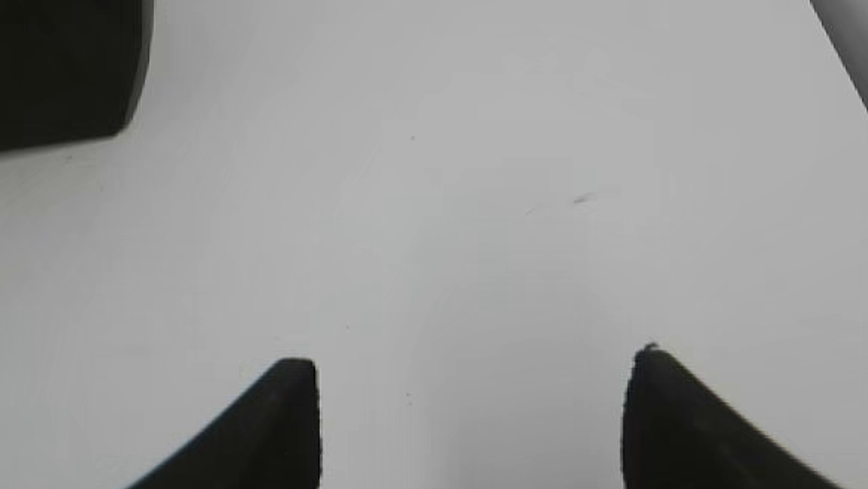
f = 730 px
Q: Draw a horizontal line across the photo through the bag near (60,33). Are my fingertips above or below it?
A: Below.
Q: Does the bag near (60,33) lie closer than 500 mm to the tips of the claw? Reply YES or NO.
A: YES.
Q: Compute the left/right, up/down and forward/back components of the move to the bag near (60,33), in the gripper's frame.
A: Left: 172 mm, up: 31 mm and forward: 232 mm.
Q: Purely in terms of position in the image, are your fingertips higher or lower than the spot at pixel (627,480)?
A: Higher.
